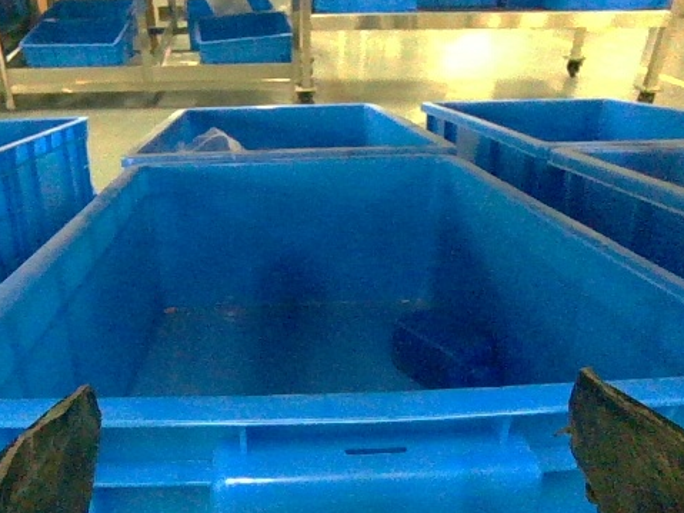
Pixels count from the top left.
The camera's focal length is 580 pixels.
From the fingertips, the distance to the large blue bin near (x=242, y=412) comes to 77 millimetres.
